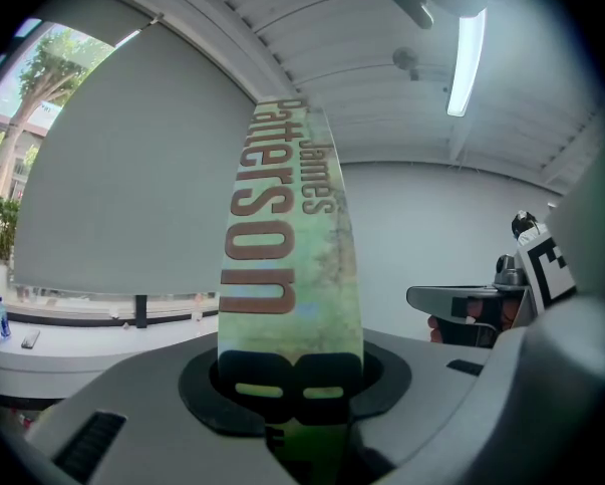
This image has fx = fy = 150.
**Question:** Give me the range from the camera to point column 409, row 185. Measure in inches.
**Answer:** I'd say 80.4 in.

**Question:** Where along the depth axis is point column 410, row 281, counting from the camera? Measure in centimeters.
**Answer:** It's 183.6 cm away.

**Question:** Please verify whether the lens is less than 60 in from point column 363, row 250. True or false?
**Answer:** False.

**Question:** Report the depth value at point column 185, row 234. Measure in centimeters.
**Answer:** It's about 94.4 cm away.

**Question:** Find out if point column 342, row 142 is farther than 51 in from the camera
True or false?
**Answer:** True.

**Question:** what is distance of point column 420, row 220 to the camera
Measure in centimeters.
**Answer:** Approximately 191.2 cm.

